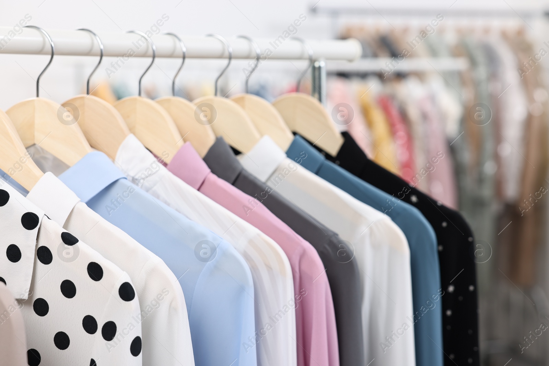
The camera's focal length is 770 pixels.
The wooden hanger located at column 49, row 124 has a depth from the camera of 107.5 centimeters.
